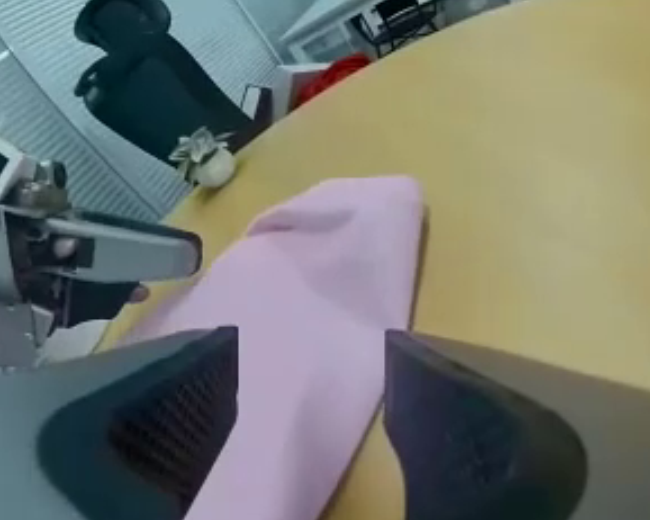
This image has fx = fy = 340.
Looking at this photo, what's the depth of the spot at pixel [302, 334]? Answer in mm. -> 189
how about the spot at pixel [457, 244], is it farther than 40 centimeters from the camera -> no
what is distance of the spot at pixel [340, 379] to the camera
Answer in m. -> 0.171
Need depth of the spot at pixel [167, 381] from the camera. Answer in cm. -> 8.1
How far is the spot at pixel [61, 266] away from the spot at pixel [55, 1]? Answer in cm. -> 109.7
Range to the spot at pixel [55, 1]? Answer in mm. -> 642
